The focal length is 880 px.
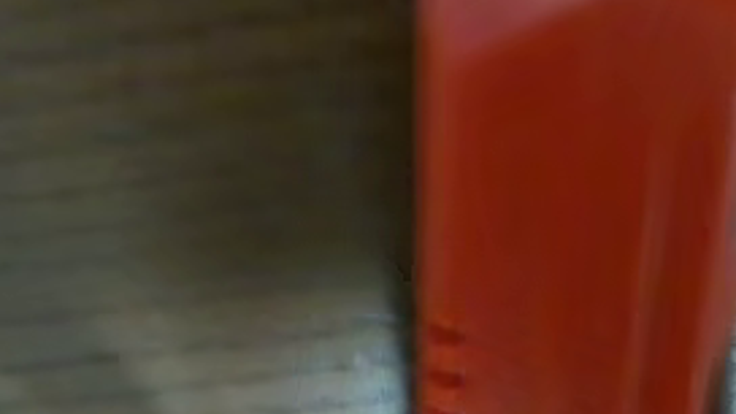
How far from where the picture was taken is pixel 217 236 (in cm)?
7.6

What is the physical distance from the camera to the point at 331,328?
7.9 cm

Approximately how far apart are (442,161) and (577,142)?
1.0 centimetres

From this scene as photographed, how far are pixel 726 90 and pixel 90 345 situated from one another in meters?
0.06

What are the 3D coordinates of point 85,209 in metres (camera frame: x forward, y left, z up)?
(0.075, 0.023, 0.000)

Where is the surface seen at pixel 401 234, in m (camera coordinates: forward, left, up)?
(0.074, -0.003, -0.002)

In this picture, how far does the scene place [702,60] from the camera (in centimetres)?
6.2

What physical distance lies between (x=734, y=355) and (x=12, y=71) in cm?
6.6

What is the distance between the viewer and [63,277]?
78 millimetres

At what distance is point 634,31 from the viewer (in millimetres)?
61

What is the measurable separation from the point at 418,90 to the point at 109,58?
0.91 inches

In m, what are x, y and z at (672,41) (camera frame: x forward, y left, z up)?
(0.061, -0.022, 0.012)

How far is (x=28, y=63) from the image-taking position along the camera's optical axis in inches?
2.74

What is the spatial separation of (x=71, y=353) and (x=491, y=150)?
0.04 meters

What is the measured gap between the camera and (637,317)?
7.0 cm

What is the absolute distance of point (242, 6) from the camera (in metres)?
0.07

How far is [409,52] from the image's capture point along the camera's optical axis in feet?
0.22

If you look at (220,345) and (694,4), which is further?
(220,345)
